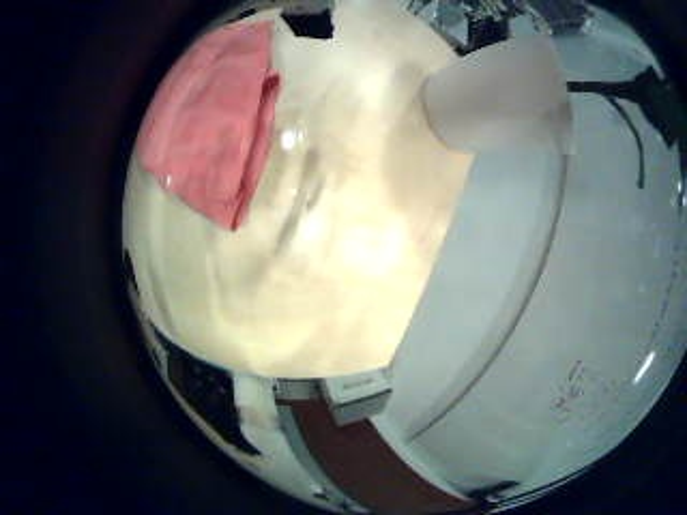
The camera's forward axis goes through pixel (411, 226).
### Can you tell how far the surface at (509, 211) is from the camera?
Around 64.4cm.

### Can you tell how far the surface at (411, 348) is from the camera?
Around 82.8cm.

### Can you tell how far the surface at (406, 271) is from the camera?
Around 29.8cm.

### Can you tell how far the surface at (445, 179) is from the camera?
Around 29.9cm.

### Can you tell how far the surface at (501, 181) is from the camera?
Around 69.2cm.

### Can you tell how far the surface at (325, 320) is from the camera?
Around 22.0cm.

